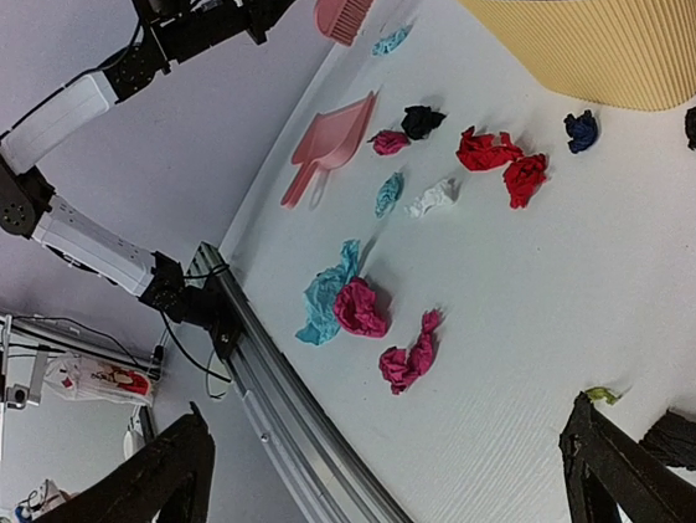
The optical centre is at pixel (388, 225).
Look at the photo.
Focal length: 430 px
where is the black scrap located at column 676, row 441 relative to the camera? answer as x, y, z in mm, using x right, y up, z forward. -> [180, -135, 201]
